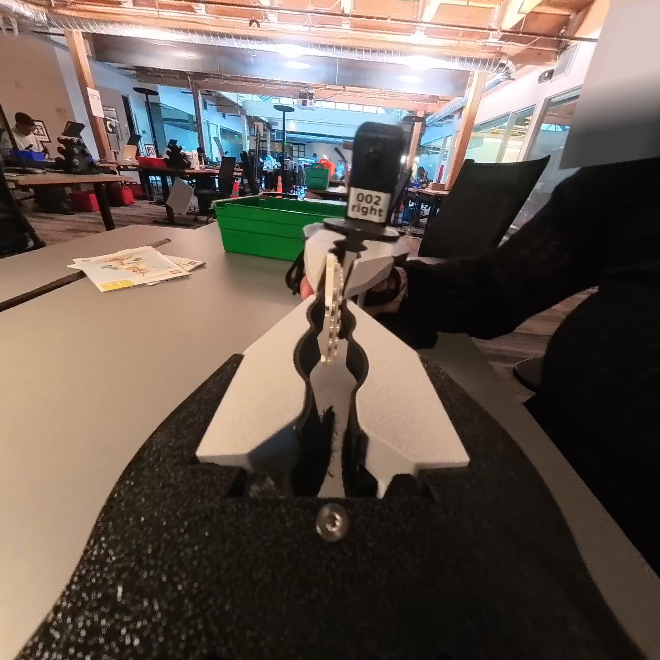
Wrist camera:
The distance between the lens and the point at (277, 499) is 0.05 m.
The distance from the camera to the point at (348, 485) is 0.18 m.
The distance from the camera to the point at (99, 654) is 0.04 m.
